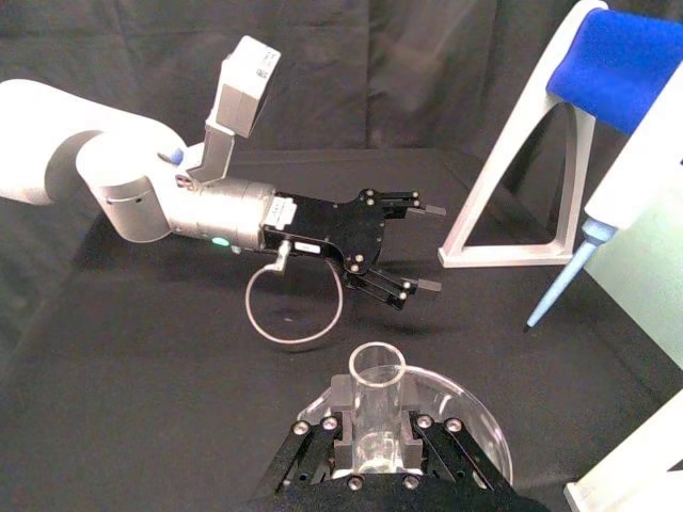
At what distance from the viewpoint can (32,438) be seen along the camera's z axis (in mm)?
308

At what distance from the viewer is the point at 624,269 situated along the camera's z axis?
792 mm

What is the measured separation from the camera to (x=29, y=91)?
1.151 feet

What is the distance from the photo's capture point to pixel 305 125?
2.412 ft

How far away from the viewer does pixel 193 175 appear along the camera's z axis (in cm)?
31.0

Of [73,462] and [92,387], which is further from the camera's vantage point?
[92,387]

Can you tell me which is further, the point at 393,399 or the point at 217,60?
the point at 217,60

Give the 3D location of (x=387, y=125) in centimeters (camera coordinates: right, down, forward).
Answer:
(8.4, -23.4, 74.6)

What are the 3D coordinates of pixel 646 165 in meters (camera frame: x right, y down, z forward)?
(0.181, -0.054, 0.246)

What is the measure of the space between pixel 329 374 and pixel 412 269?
0.592 feet

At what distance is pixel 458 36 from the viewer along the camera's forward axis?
2.170 feet

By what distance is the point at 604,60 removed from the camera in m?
0.32

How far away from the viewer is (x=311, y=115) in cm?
72.5

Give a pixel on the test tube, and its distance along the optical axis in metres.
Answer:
[377,401], 0.139 metres

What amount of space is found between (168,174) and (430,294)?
8.96 inches

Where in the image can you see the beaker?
(483, 424)

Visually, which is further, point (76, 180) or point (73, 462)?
point (76, 180)

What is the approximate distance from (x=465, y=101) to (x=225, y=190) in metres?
0.55

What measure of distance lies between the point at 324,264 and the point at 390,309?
0.321 feet
